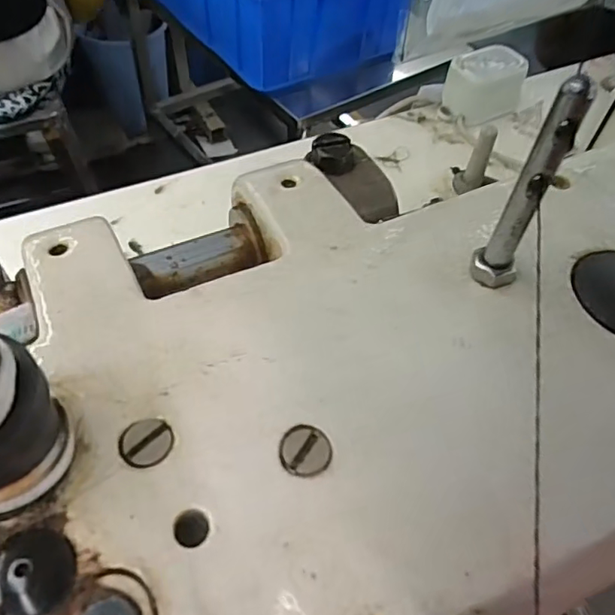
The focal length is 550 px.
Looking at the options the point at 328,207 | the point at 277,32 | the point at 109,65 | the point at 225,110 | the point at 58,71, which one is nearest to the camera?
the point at 328,207

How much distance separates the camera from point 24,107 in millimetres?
971

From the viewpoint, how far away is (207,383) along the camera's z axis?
8.9cm

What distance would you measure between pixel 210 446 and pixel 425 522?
3.4cm

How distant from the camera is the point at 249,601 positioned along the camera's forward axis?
0.072m

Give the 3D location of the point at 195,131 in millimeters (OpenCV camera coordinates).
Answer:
(-351, -550, 1703)

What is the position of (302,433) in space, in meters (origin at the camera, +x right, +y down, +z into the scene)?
(-0.001, 0.019, 0.084)

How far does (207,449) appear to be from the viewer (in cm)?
8.1

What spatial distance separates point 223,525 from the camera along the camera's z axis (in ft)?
0.250

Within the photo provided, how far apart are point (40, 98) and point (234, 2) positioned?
15.74 inches

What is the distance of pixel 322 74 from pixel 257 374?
3.446 feet

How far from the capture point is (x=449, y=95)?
0.528m

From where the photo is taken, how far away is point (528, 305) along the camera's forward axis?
0.329ft

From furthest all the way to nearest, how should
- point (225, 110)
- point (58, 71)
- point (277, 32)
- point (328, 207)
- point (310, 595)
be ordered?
point (225, 110), point (58, 71), point (277, 32), point (328, 207), point (310, 595)

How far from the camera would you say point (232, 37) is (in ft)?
3.278

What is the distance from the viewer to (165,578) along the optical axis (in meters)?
0.071

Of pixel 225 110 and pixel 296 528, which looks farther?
pixel 225 110

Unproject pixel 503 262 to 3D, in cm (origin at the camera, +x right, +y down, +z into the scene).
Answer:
(3.7, -0.8, 10.2)

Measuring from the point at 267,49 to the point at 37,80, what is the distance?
0.437 m

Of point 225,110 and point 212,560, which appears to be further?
point 225,110

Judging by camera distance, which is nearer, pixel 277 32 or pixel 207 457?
pixel 207 457

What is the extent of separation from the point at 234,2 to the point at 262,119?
0.865 meters

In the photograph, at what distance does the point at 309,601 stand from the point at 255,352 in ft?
0.127
